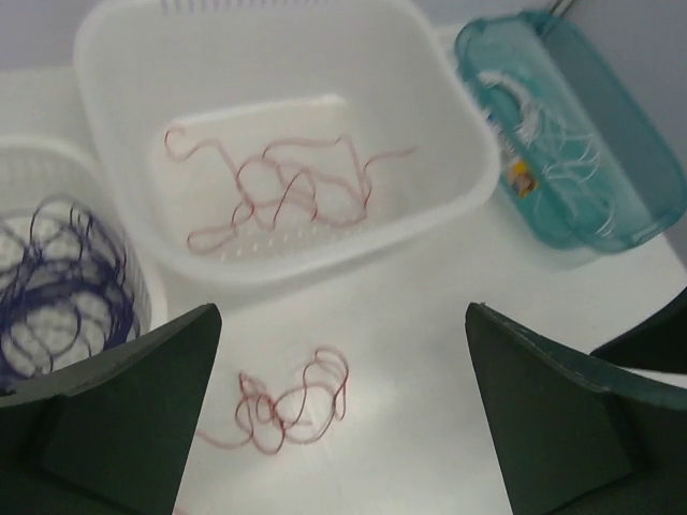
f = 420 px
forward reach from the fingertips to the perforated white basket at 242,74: 38.7cm
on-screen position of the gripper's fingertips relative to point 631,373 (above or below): above
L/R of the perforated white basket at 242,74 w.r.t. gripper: left
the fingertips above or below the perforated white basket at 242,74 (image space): below
